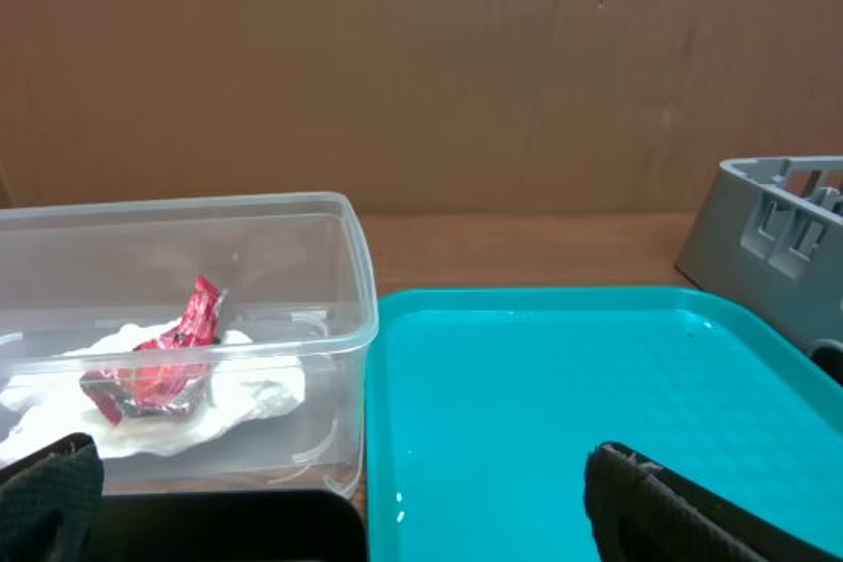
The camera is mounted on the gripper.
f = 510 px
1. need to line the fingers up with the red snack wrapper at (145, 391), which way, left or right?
left
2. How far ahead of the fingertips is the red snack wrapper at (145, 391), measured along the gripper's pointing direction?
146mm
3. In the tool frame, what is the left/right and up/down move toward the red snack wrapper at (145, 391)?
left 107mm, then down 99mm
